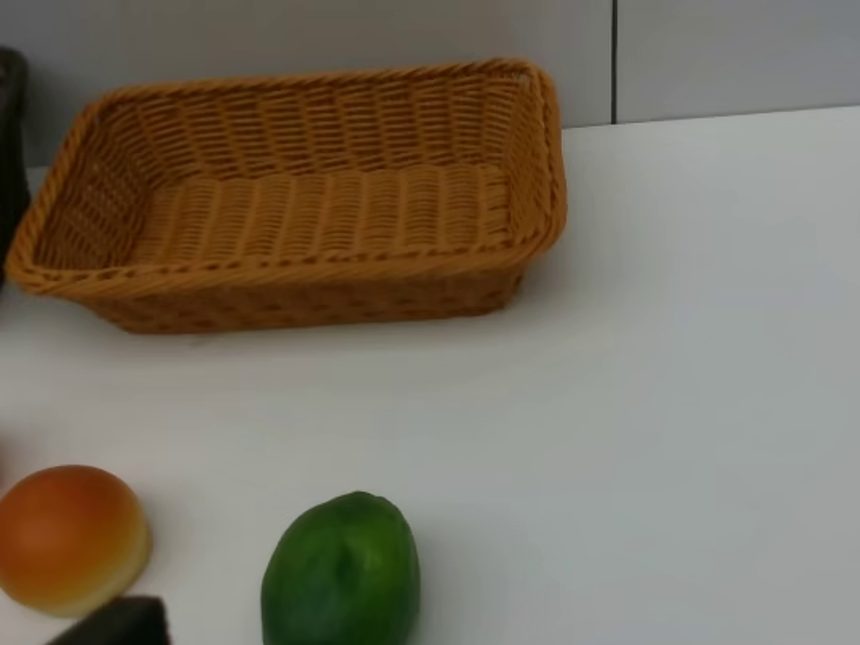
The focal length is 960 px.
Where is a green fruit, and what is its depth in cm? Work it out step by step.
Pixel: (339, 593)
Edge pixels: (260, 600), (420, 600)
Apparent span = 420 - 260 = 160 px
True span ~ 6.4 cm
Distance from the camera = focal length * true span / apparent span = 960 * 6.4 / 160 = 38.4 cm
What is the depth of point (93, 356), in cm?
56.9
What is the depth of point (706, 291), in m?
0.56
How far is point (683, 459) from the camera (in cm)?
47.3
